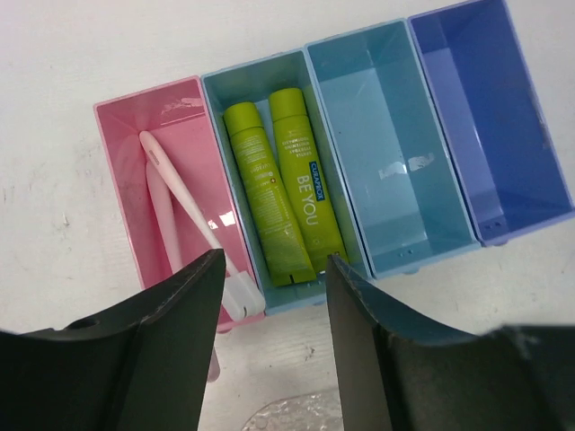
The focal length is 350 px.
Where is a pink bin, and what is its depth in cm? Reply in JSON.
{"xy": [171, 109], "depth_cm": 26.9}
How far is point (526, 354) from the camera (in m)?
0.03
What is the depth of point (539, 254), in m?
0.31
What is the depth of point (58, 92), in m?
0.30
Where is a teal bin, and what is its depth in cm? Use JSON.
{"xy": [390, 150], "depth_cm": 30.4}
